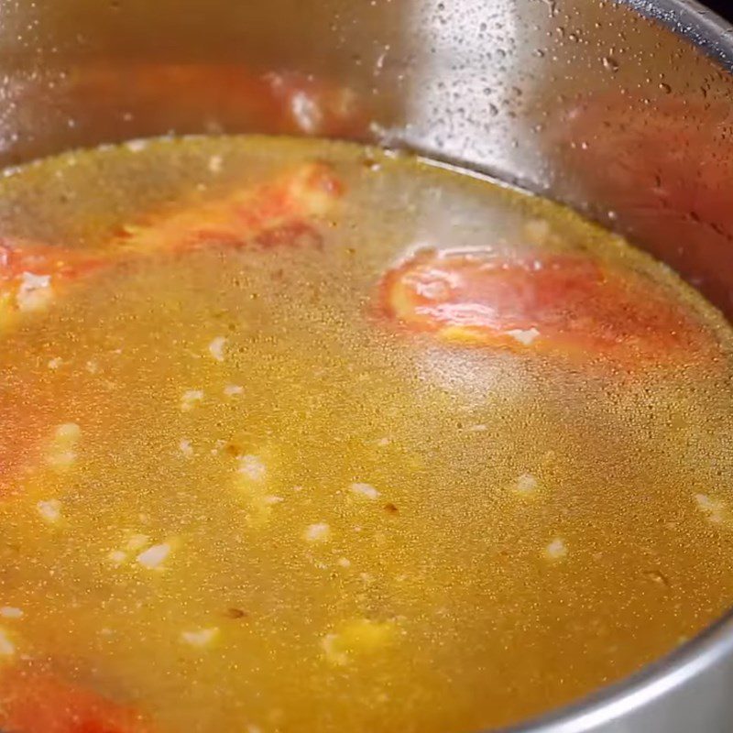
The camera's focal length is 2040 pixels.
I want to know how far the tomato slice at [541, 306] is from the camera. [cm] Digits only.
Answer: 38.0
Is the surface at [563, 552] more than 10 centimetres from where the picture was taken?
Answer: Yes
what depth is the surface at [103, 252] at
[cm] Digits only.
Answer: 38.8
